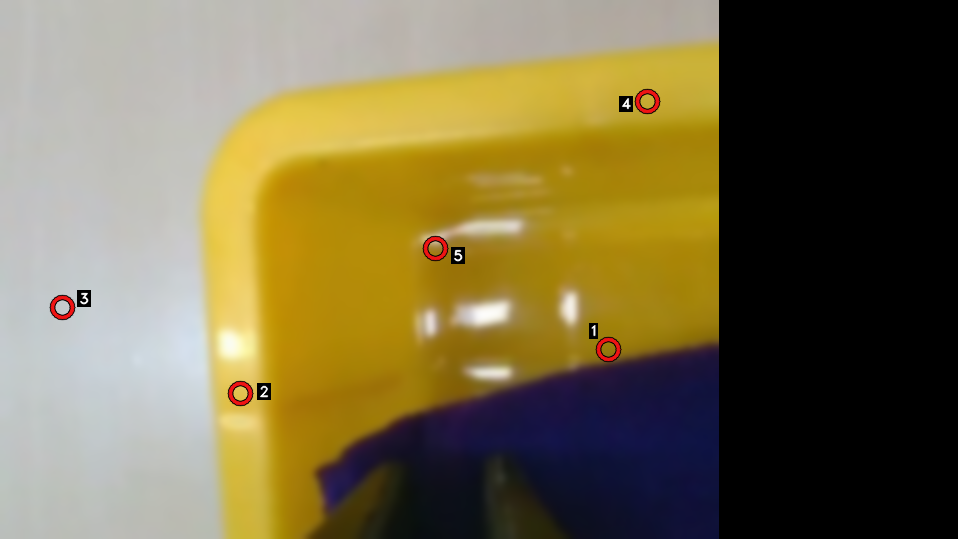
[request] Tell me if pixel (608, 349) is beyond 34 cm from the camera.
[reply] No.
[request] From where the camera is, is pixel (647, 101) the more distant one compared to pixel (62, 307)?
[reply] No.
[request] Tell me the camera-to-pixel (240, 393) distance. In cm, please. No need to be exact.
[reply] 13 cm.
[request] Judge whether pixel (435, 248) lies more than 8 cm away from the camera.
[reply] Yes.
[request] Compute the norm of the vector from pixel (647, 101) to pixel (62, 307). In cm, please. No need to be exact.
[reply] 17 cm.
